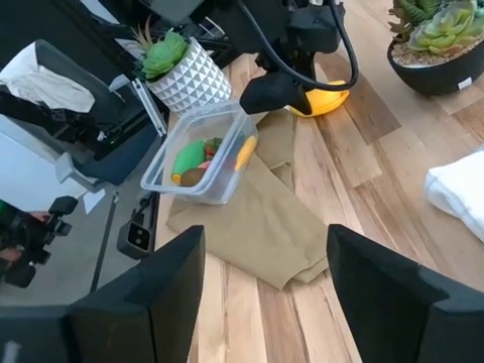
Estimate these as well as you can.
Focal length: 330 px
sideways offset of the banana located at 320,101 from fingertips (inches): right by 4.0
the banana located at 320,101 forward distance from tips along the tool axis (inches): 14.7
